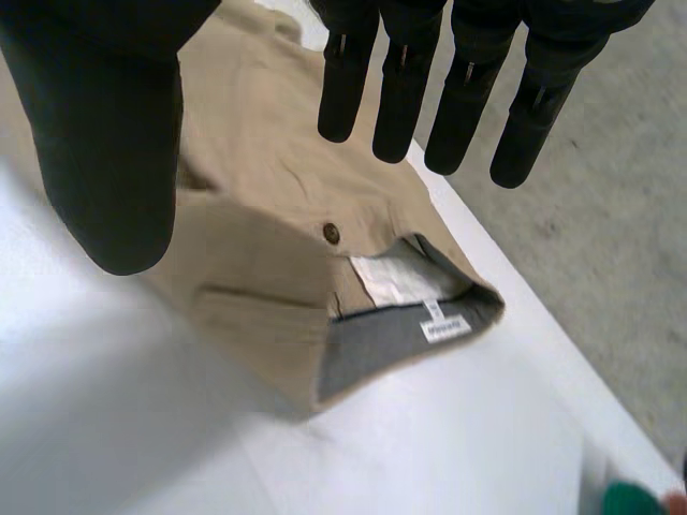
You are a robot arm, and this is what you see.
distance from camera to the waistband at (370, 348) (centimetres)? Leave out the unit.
29.2
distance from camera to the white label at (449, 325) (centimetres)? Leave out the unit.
37.3
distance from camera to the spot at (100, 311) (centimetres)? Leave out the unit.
19.2
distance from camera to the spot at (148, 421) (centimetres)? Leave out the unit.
17.9
